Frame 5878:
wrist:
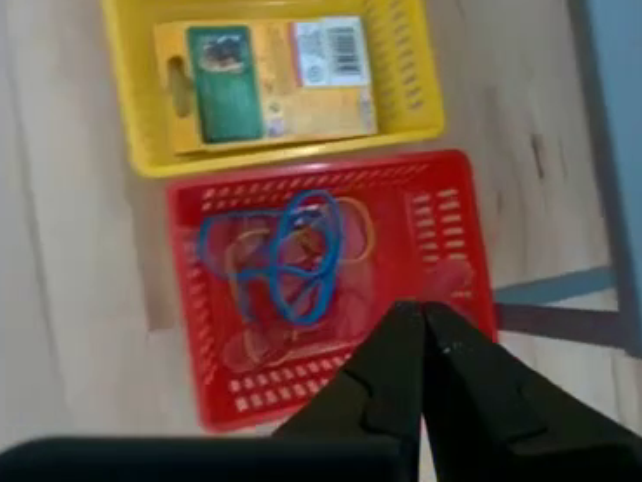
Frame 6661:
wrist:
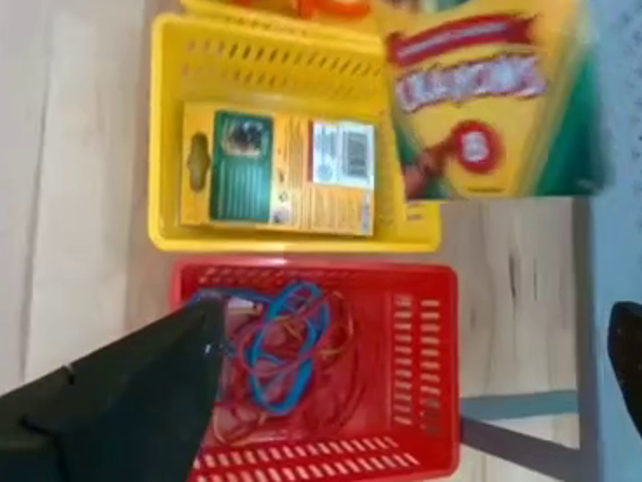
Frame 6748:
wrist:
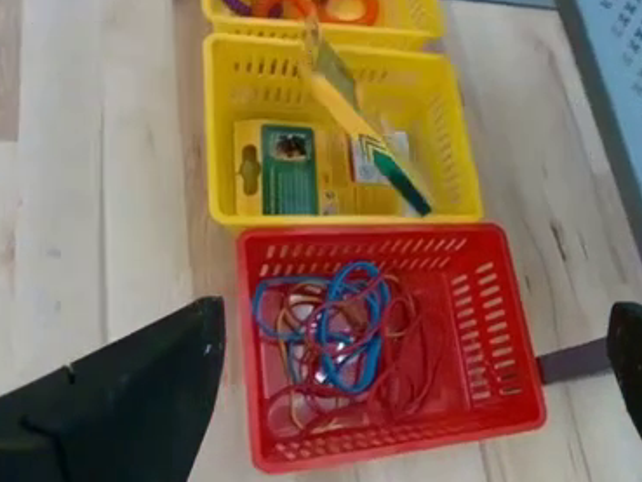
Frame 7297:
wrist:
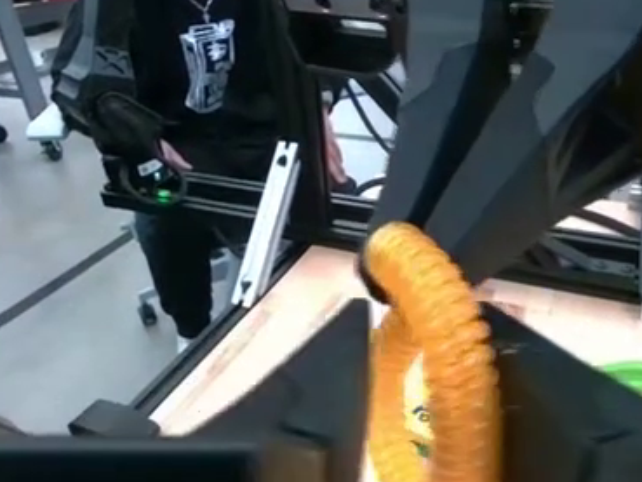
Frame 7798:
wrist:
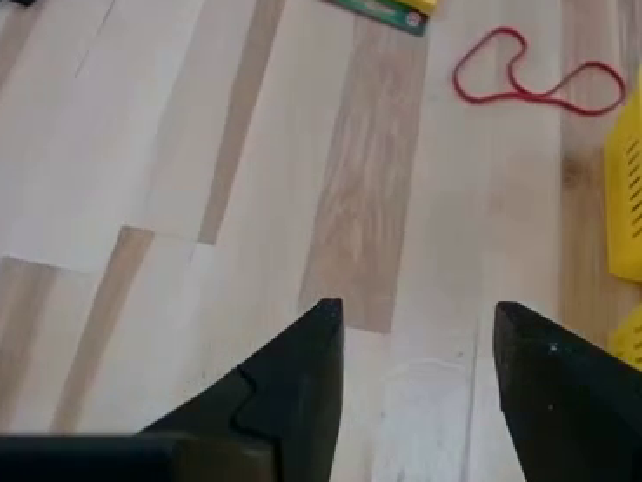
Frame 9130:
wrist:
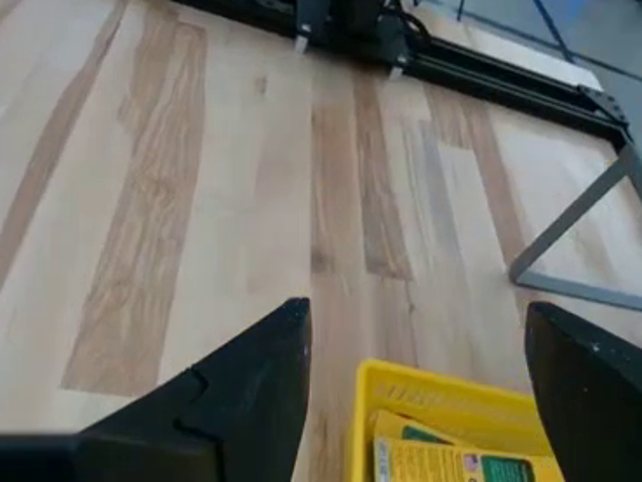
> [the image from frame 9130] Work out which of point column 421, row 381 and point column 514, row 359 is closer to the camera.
point column 421, row 381
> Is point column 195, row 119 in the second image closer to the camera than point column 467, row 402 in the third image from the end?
nope
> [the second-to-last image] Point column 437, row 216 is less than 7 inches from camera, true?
nope
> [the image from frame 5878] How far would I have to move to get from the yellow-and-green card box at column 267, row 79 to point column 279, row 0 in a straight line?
1.9 inches
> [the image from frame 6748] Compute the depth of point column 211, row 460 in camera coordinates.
11.6 inches
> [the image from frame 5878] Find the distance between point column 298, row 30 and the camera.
12.3 inches
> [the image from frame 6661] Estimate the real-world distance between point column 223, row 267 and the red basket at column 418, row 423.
5.8 inches
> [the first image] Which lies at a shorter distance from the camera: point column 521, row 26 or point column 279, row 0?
point column 279, row 0
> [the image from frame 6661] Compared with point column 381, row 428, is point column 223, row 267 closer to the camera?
yep
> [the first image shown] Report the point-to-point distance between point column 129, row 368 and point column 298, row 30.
7.9 inches
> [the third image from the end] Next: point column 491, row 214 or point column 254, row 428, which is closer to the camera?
point column 254, row 428
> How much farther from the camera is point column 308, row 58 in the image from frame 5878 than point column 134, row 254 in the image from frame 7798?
1.8 inches
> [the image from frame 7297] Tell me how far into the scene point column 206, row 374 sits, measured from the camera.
16.7 inches
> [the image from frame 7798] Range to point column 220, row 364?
10.0 inches
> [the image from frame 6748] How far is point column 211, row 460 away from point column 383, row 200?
7.0 inches
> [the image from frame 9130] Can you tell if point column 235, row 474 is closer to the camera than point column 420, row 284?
yep
